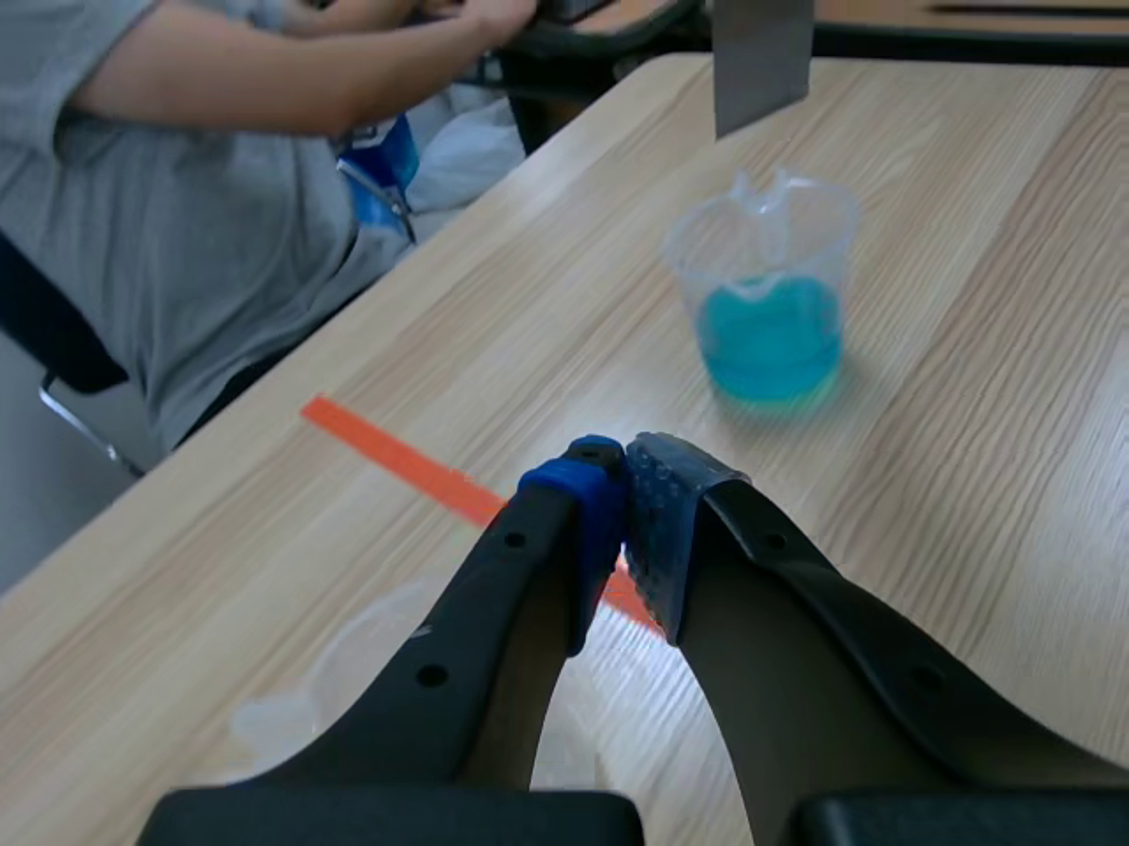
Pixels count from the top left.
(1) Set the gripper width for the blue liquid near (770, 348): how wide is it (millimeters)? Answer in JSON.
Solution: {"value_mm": 69}
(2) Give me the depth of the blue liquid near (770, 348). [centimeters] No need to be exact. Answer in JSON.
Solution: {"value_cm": 34}
